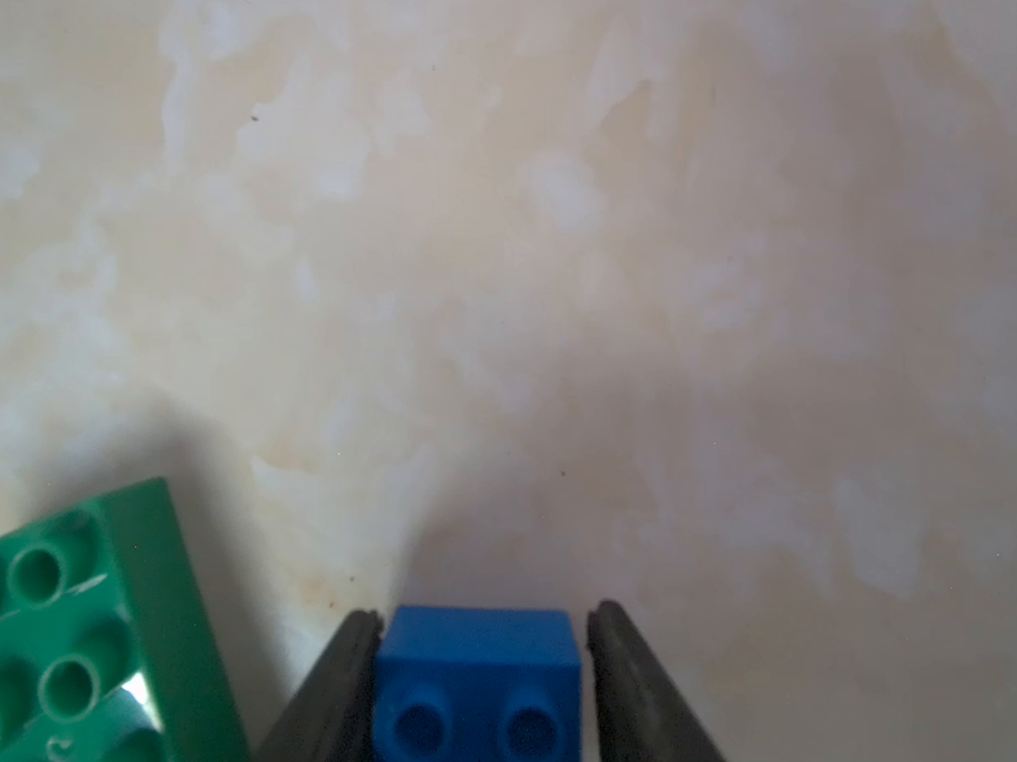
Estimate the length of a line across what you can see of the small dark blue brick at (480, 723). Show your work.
Physical size ≈ 2.9 cm
Edge pixels: (372, 722), (580, 725)
Size in the image = sqrt((580 - 372)^2 + (725 - 722)^2) = 208 px
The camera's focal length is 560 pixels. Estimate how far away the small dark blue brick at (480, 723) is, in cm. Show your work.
Depth = focal length * physical size / size in the image = 560 * 2.9 / 208 = 7.8 cm
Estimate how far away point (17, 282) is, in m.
0.115
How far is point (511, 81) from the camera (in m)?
0.117
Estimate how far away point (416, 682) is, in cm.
8.0
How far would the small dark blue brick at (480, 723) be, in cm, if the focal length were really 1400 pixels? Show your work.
Depth = focal length * physical size / size in the image = 1400 * 2.9 / 208 = 19.5 cm
